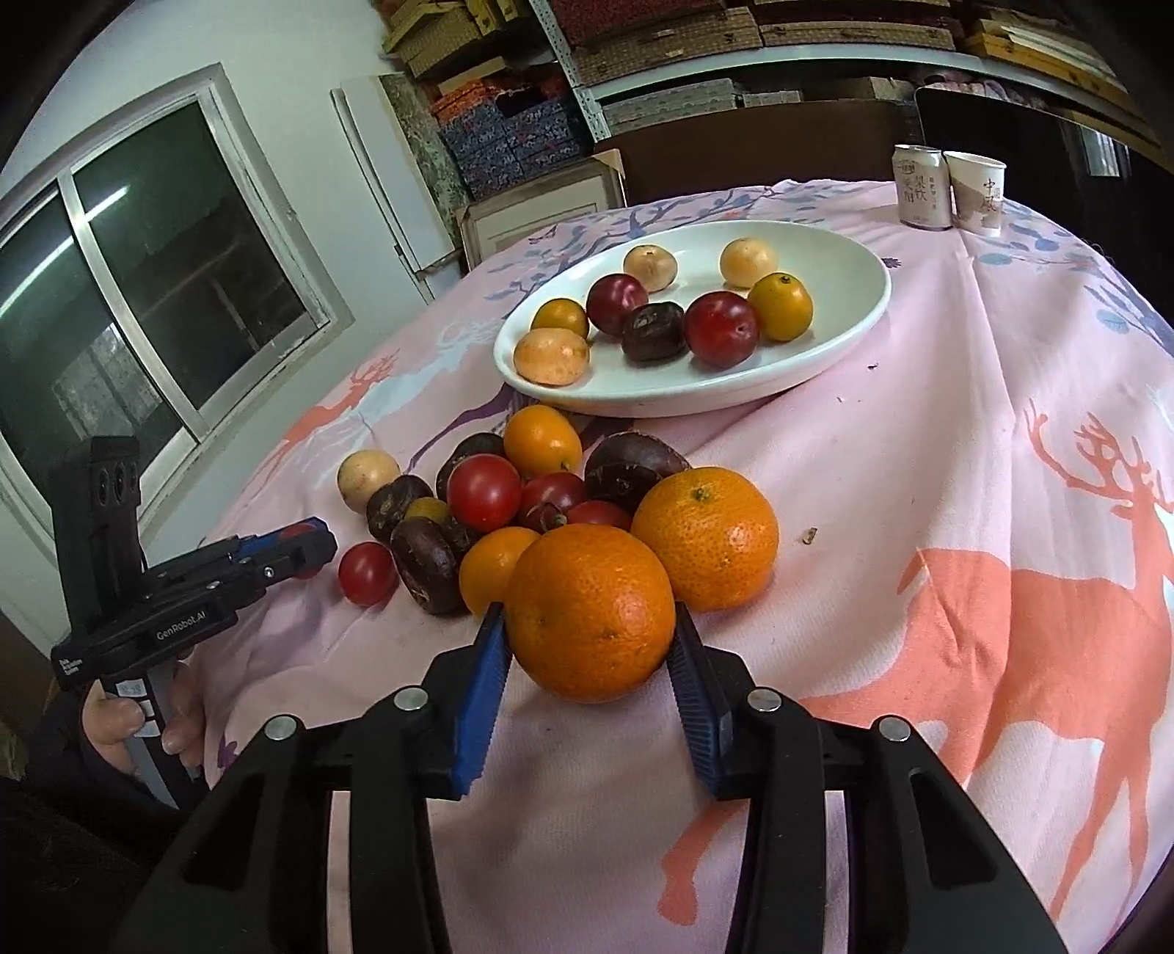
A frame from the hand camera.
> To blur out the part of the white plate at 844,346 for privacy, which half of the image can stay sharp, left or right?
Left.
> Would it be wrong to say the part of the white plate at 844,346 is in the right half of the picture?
No.
